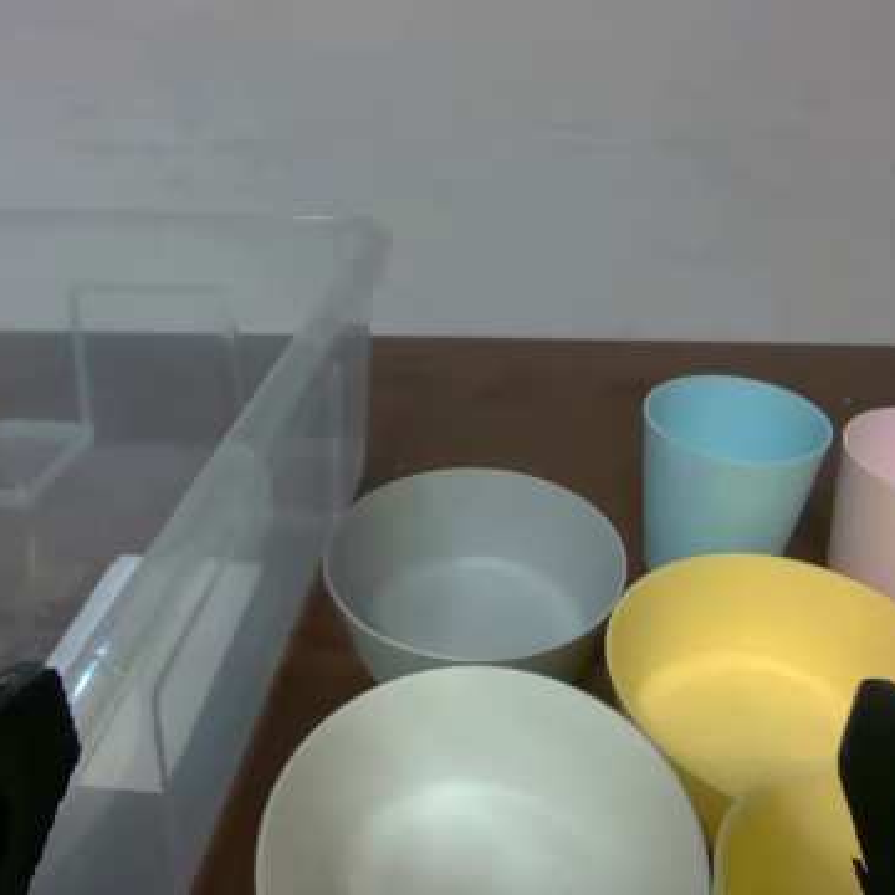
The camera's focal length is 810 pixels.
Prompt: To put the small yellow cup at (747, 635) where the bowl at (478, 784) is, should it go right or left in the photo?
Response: left

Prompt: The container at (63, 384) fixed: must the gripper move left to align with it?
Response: yes

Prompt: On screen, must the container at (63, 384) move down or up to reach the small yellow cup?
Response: down

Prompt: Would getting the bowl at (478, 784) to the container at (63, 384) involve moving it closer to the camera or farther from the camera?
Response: farther

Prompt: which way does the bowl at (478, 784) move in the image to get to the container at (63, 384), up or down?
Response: up

